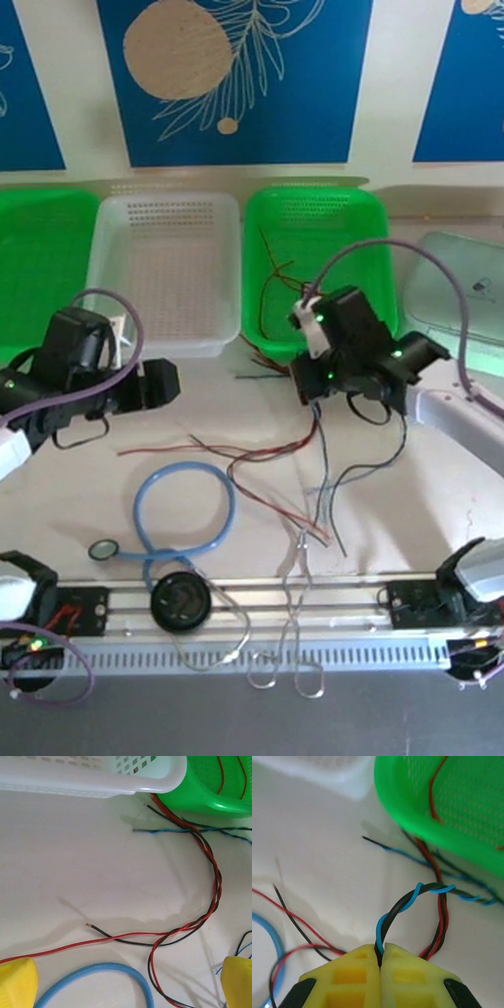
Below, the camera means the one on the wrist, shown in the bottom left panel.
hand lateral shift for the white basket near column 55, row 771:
Left 2.1 in.
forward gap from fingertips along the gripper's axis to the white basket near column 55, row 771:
4.5 in.
